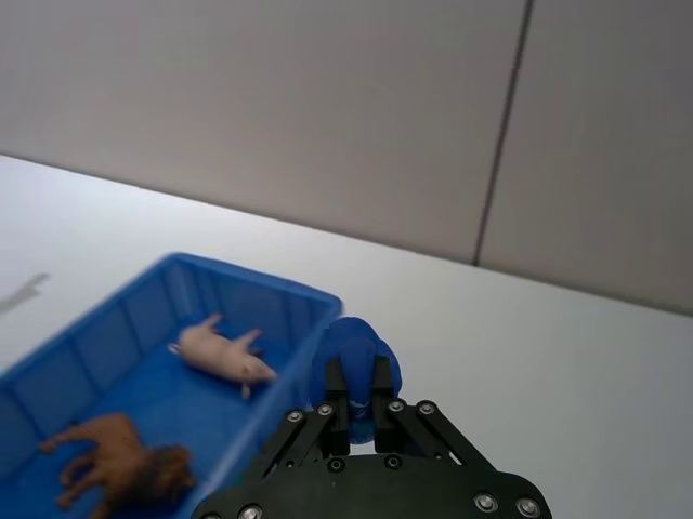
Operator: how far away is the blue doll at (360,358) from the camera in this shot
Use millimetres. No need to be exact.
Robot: 167
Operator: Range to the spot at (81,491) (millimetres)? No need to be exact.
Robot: 268
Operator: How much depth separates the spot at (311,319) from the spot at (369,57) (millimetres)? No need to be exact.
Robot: 69
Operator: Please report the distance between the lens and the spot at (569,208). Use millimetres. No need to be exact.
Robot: 430
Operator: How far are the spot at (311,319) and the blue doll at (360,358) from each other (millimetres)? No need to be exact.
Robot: 199
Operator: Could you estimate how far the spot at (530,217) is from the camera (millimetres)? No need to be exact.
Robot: 452
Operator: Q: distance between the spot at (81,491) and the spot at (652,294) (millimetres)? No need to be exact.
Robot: 529
